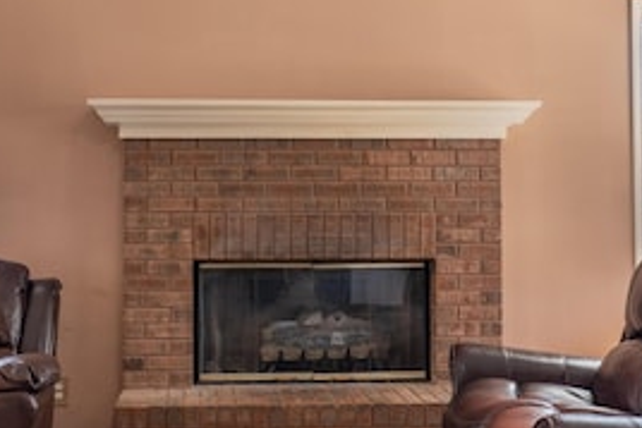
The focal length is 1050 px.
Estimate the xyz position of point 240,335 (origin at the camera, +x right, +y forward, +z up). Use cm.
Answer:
(-37, 487, -56)

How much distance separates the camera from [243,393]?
15.0ft

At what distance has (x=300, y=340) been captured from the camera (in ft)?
16.2

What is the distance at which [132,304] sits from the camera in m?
4.72

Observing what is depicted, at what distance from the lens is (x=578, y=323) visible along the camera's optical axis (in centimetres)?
502

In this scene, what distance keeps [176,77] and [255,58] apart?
377mm

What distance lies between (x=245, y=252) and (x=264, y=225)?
0.15 m

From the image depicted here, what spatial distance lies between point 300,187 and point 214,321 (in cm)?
74

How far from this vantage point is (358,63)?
488cm

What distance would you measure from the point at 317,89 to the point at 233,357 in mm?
1299

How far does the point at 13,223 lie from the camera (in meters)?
4.76

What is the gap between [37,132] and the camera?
187 inches

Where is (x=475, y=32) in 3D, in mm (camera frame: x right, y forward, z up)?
(729, 4938, 862)

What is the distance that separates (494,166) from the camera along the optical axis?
4.85 m

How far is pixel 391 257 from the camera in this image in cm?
483

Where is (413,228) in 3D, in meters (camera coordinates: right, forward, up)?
(0.42, 4.83, -0.06)

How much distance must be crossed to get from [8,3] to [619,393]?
3.11 metres

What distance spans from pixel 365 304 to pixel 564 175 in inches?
44.2
